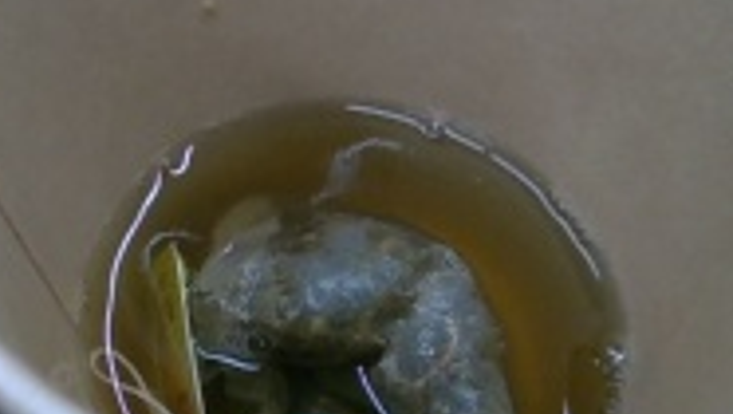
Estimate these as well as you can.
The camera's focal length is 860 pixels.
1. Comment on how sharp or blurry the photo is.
The photo is soft and blurry, with little fine detail.
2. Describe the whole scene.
The view looks down into a container with plain greyish-brown walls, holding some amber-brown liquid. A wet, lumpy grey mass sits in the liquid, with a yellow-green strip and a thin pale string to its left. Bright reflections run along the edge of the liquid.
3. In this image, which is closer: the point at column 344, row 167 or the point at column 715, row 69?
I'd say the point at column 715, row 69.
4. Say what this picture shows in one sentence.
It shows a close view into a container of brownish liquid with a wet, dark grey lump in it, possibly a used tea bag.
